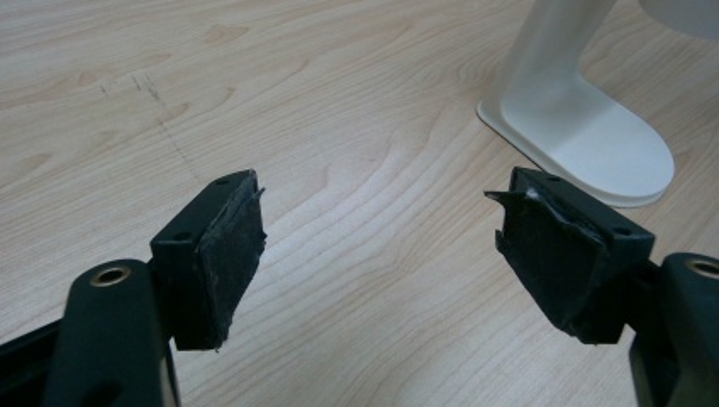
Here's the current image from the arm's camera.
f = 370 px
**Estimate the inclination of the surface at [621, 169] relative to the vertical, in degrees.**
89

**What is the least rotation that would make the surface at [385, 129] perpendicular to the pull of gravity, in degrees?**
0

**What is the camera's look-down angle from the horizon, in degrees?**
56

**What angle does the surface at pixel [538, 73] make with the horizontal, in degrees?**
83

